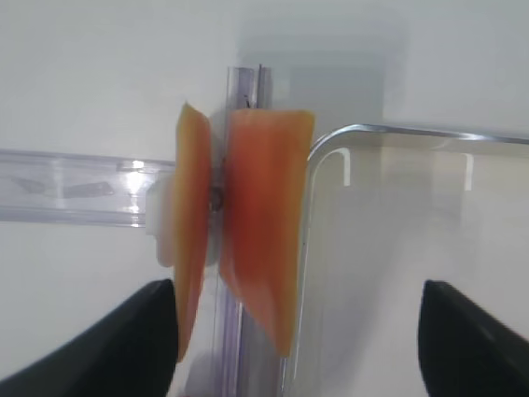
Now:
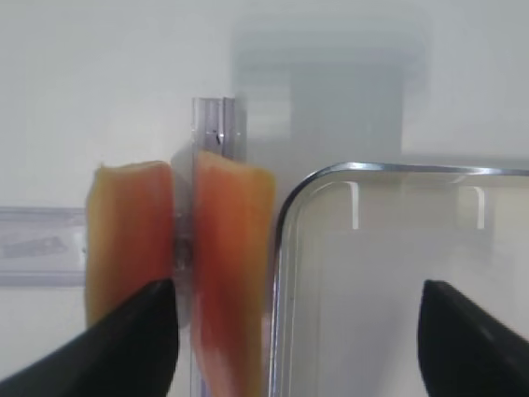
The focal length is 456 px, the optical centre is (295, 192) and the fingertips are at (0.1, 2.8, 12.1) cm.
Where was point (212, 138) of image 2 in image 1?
[243, 102]
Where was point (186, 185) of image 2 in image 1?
[219, 142]
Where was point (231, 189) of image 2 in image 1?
[275, 131]
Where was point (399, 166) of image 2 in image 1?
[400, 129]
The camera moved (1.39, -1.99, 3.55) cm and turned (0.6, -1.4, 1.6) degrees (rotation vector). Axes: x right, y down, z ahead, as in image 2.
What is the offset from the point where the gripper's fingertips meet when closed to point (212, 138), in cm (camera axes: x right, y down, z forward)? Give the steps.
Same point in image 1: (243, 102)
Lens distortion: small
Without the rotation = (243, 102) rotated by (-0.6, 1.4, -1.6) degrees = (252, 108)
Disparity in x = 252 - 212 = 40 px
Pixels from centre = 252 - 295 = -43 px
Depth = (focal length * move right - pixels from centre * move ahead) / disparity = (456 * 1.39 - (-43) * 3.55) / 40 = (633.84 - (-152.65)) / 40 = 786.49 / 40 = 19.7 cm
Right of the camera = (x - centre x) * depth / focal length = (212 - 295) * 19.7 / 456 = -3.6 cm
Down from the camera = (y - centre y) * depth / focal length = (138 - 192) * 19.7 / 456 = -2.3 cm
Offset = (right, down, depth) - fingertips = (-3.6, -2.3, 19.7) - (0.1, 2.8, 12.1) = (-3.7, -5.1, 7.6) cm
If I closed now, would that point be between the fingertips? no
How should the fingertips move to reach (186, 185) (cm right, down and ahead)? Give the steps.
Same point in image 1: (219, 142)
Lens distortion: small
Without the rotation = (219, 142) rotated by (-0.6, 1.4, -1.6) degrees = (229, 149)
Disparity in x = 229 - 186 = 43 px
Pixels from centre = 229 - 295 = -66 px
Depth = (focal length * move right - pixels from centre * move ahead) / disparity = (456 * 1.39 - (-66) * 3.55) / 43 = (633.84 - (-234.3)) / 43 = 868.14 / 43 = 20.2 cm
Right of the camera = (x - centre x) * depth / focal length = (186 - 295) * 20.2 / 456 = -4.8 cm
Down from the camera = (y - centre y) * depth / focal length = (185 - 192) * 20.2 / 456 = -0.3 cm
Offset = (right, down, depth) - fingertips = (-4.8, -0.3, 20.2) - (0.1, 2.8, 12.1) = (-4.9, -3.1, 8.1) cm
If I closed now, would that point be between the fingertips? no
